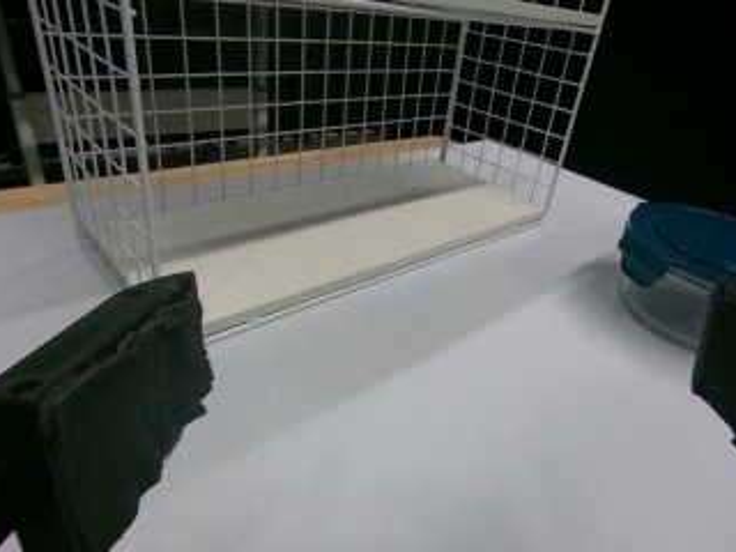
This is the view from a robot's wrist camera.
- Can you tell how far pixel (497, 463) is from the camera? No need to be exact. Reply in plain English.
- Seen from the camera, pixel (497, 463) lies at a depth of 10 in.
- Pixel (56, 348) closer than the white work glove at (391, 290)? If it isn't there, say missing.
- missing
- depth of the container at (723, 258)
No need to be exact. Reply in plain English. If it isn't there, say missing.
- Relative to the camera, the container at (723, 258) sits at a depth of 13 in.
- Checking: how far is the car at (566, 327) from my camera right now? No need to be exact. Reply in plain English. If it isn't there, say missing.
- missing
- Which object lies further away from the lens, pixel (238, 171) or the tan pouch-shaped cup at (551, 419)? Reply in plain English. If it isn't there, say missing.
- missing
